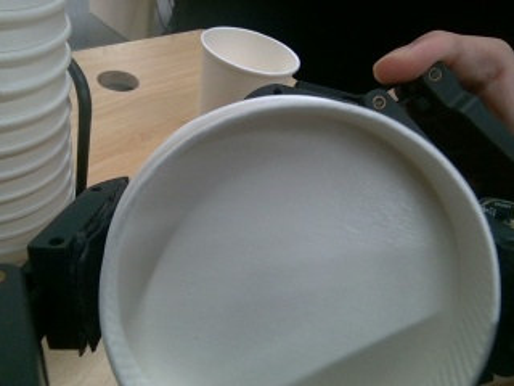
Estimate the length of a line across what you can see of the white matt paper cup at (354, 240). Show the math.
True span ~ 8.0 cm
Opposite edges: (108, 240), (492, 240)
Span in the image = 492 - 108 = 384 px
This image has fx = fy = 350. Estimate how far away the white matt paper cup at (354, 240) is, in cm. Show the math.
Distance from the camera = focal length * true span / span in the image = 350 * 8.0 / 384 = 7.3 cm
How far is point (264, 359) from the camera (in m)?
0.083
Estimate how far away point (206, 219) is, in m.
0.080
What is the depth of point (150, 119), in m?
0.383
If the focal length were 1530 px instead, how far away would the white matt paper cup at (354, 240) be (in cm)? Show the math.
Distance from the camera = focal length * true span / span in the image = 1530 * 8.0 / 384 = 31.9 cm
